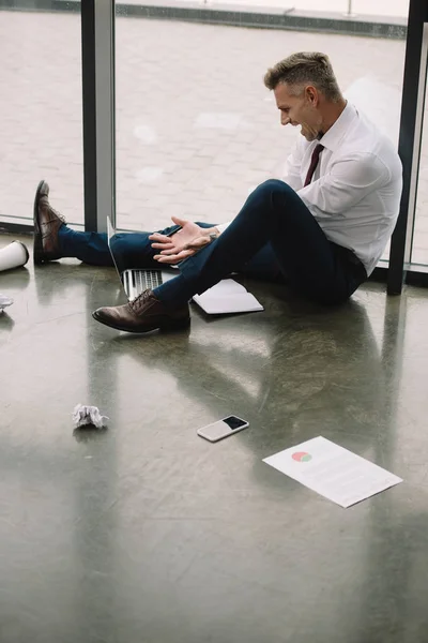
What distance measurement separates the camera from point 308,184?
4.12 metres

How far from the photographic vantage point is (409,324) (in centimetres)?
411

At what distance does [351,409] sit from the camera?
3316 millimetres

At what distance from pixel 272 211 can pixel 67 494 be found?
1.50 meters

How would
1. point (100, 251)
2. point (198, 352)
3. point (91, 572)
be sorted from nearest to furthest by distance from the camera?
point (91, 572) → point (198, 352) → point (100, 251)

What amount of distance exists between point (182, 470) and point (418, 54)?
7.24ft

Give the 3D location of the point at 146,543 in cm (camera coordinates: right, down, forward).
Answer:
(-18, 58, 255)

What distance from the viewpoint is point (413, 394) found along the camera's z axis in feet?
11.3

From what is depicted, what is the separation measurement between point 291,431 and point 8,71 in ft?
9.20

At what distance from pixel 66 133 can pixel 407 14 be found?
1820mm

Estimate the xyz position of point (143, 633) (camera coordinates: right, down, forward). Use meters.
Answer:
(-0.16, 0.71, 2.22)

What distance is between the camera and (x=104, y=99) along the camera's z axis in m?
4.85

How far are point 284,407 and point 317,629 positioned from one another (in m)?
1.15

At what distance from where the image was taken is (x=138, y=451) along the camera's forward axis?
301cm

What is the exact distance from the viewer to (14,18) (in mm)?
4926

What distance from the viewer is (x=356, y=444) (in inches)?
121

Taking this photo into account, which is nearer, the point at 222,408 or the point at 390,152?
the point at 222,408

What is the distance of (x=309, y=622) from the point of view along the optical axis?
2275 mm

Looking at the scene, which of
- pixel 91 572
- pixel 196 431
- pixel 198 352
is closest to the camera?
pixel 91 572

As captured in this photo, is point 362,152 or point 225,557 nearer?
point 225,557

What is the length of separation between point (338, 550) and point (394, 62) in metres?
2.57

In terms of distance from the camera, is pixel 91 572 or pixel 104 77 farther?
pixel 104 77

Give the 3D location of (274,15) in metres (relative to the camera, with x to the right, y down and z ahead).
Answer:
(0.28, -1.41, 4.50)
